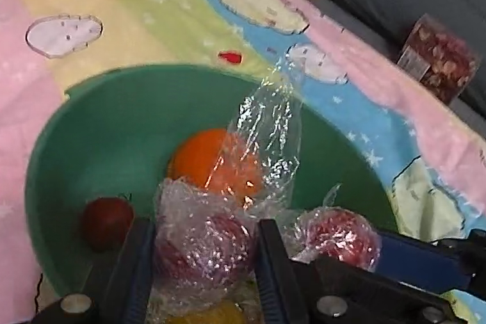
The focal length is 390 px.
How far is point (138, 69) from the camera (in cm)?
24.5
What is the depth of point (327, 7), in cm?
70.1
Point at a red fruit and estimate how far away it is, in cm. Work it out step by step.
Location: (105, 220)
Endpoints: (93, 250), (116, 197)
Span in the image = sqrt((116 - 93)^2 + (250 - 197)^2) = 58 px
Real span ≈ 3.5 cm
Depth = focal length * real span / span in the image = 390 * 3.5 / 58 = 23.5 cm
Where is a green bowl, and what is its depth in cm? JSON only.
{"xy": [113, 139], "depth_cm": 24.6}
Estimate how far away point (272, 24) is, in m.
0.545
